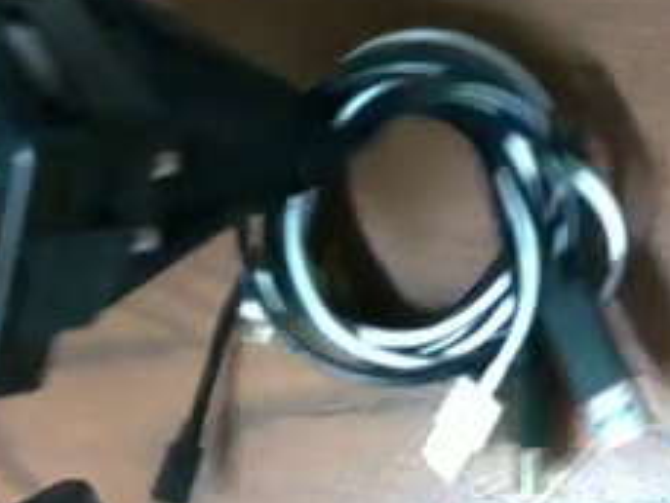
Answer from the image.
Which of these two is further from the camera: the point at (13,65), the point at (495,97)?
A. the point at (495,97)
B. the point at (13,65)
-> A
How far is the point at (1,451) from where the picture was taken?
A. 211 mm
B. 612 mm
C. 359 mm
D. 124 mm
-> C
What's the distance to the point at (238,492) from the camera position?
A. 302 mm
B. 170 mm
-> A
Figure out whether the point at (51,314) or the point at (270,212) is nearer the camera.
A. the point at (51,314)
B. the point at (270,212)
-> A
